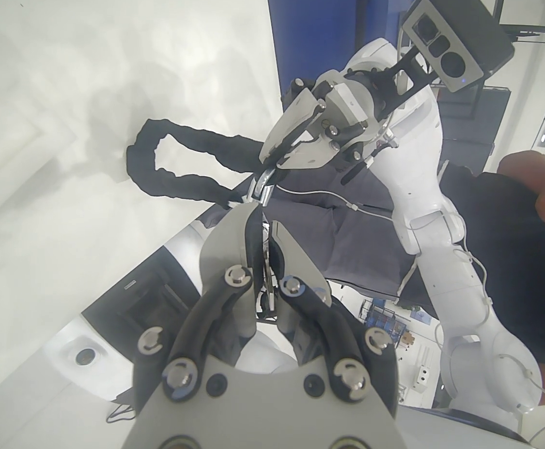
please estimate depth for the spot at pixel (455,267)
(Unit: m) 0.404
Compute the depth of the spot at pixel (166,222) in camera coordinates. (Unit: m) 0.394
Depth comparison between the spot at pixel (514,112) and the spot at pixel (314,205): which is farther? spot at pixel (514,112)
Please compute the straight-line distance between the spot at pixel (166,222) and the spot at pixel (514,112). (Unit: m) 6.645
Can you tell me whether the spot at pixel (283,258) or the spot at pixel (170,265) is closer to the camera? spot at pixel (283,258)
